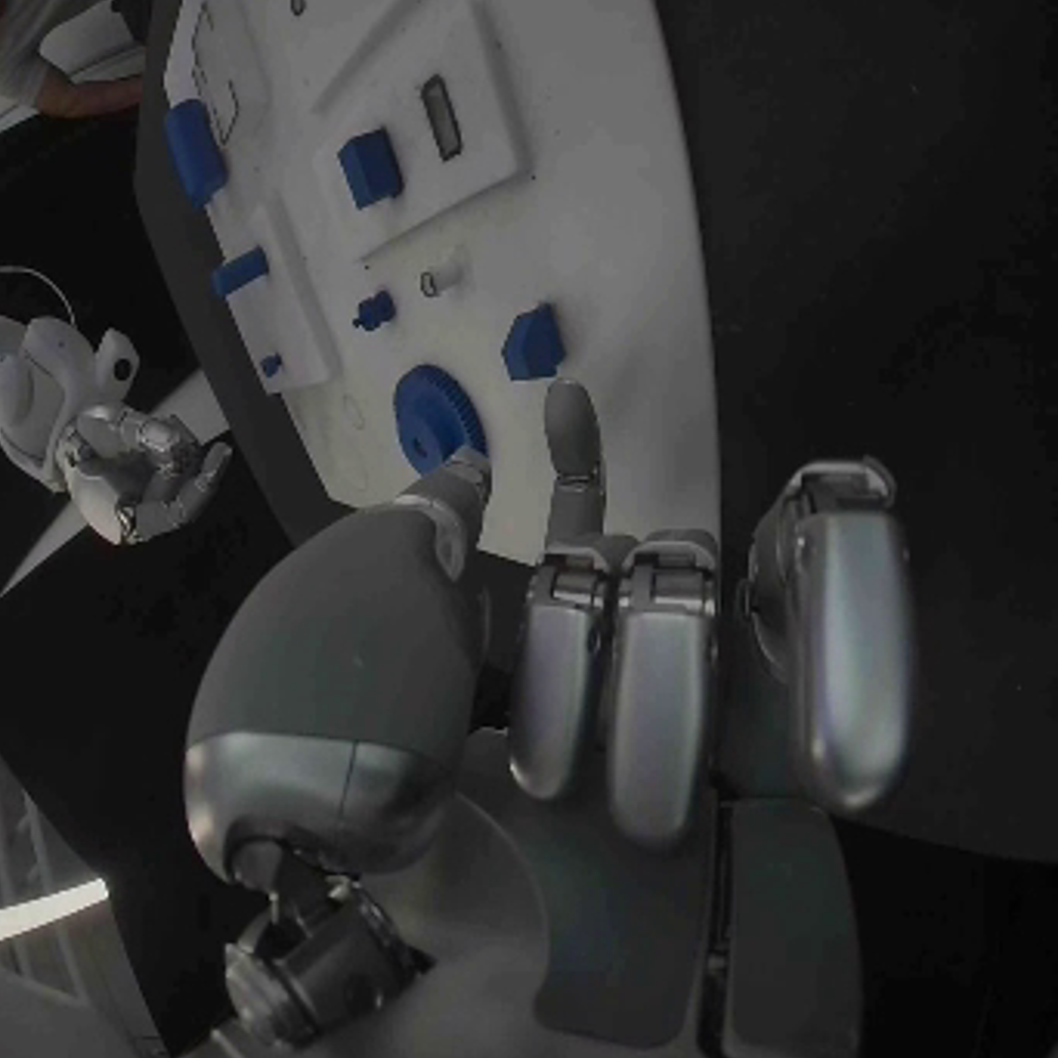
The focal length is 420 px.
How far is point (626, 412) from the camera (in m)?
0.149
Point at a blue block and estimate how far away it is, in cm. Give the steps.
Pixel: (372, 174)
Edge pixels: (361, 138), (381, 200)
Size in the image = √((381 - 361)² + (200 - 138)²) = 65 px
Real size ≈ 2.2 cm
Distance from the camera = focal length · real size / size in the image = 420 · 2.2 / 65 = 14.2 cm
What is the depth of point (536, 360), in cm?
14.0
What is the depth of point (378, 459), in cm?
29.9
